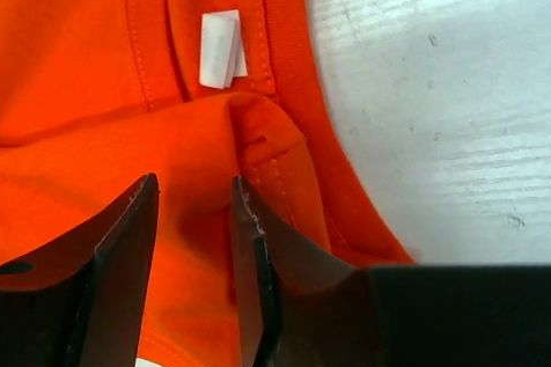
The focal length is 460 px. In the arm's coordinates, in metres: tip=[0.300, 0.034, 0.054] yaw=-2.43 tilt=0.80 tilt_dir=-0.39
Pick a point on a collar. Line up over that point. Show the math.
Collar: at (281, 27)
Spot straight below the gripper: (227, 167)
Error right in the image ≈ 0.017 m
Error up in the image ≈ 0.053 m
Image right, in the arm's axes = (cos(yaw), sin(yaw)) = (cos(-2.43), sin(-2.43)) = (-0.757, -0.653)
Image up, in the arm's axes = (-sin(yaw), cos(yaw)) = (0.653, -0.757)
Move = error right × image right + error up × image up = 0.017 × (-0.757, -0.653) + 0.053 × (0.653, -0.757) = (0.022, -0.051) m
Goal = tip + move = (0.300, 0.034) + (0.022, -0.051) = (0.322, -0.017) m
Length of the move = √(0.022² + (-0.051)²) = 0.056 m
Lined up to begin with (within 0.02 m)? 0.056 ≥ 0.02, so no
